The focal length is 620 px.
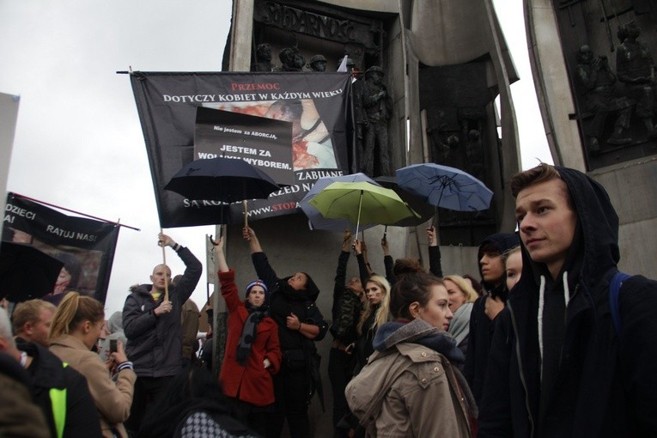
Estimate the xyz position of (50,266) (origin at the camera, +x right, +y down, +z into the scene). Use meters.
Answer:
(-2.82, 0.48, 6.25)

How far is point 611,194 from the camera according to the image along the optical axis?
1138 cm

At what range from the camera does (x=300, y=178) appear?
8445mm

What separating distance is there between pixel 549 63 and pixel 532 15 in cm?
115

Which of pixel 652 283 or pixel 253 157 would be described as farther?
pixel 253 157

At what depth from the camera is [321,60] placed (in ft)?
33.7

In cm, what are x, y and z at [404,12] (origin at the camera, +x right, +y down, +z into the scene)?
(204, -558, 1669)

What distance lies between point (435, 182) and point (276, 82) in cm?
273

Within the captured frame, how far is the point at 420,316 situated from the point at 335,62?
8.68 meters

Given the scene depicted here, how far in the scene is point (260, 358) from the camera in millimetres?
6223

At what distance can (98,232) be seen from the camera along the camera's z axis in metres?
8.28

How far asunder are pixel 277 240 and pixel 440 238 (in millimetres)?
6100

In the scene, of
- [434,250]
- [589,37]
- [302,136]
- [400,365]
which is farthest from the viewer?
[589,37]

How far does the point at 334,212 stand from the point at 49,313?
4.08 m

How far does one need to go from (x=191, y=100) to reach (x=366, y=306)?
12.1 ft

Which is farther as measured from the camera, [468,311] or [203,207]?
[203,207]

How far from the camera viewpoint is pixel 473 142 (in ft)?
47.4

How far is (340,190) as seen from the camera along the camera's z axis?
7.17 metres

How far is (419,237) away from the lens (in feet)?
40.9

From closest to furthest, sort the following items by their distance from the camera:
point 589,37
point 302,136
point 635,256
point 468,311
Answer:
point 468,311 < point 302,136 < point 635,256 < point 589,37

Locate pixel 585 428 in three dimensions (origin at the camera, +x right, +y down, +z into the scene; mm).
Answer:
(763, 624, 1835)

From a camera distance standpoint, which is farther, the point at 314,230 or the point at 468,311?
the point at 314,230

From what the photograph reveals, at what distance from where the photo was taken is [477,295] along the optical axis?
527 cm
